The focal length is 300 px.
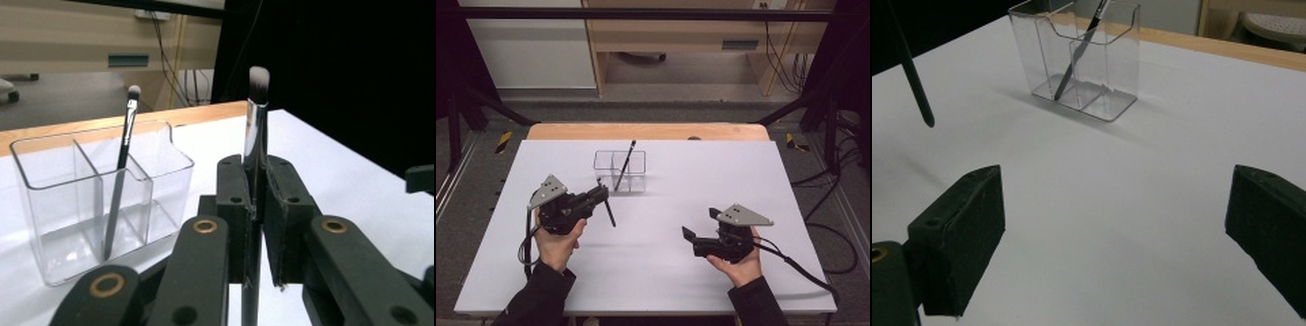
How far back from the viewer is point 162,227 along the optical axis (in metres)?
0.283

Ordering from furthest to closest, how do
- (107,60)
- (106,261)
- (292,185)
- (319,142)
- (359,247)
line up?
(107,60)
(319,142)
(106,261)
(292,185)
(359,247)

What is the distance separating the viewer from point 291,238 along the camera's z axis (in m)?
0.079

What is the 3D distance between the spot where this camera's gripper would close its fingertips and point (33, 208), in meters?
0.149

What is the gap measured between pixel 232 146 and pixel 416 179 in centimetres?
26.7

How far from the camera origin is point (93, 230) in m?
0.227

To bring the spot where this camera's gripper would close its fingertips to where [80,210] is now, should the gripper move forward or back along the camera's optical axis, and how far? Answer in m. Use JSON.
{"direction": "forward", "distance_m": 0.096}

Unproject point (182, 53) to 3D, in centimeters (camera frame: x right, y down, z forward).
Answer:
(-19.8, -62.8, 169.3)

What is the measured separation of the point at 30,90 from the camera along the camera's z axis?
1802 millimetres

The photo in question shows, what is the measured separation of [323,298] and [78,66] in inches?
60.47

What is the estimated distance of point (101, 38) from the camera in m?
1.358

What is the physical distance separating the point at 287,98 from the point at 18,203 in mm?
1427

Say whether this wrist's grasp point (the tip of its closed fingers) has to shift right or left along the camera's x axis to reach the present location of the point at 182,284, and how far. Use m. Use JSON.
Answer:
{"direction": "left", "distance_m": 0.018}

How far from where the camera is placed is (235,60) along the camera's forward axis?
5.044 ft

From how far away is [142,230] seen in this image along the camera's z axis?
26.6cm

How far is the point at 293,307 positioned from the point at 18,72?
1413 millimetres

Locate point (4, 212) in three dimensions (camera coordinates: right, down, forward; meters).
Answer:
(-0.203, 0.047, 0.284)

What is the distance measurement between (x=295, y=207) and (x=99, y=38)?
151.1cm

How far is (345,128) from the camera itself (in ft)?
4.337

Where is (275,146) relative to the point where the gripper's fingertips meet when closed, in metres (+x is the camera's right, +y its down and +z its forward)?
(0.092, -0.037, 0.404)

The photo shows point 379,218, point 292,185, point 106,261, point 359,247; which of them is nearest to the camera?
point 359,247

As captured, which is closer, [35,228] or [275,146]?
[35,228]

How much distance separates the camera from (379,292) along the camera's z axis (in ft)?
0.166

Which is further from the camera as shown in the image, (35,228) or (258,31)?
(258,31)

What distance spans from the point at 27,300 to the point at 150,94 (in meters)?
1.807

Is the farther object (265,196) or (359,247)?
(265,196)

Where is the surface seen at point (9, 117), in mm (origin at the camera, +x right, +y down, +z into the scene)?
(-1066, -233, 1519)
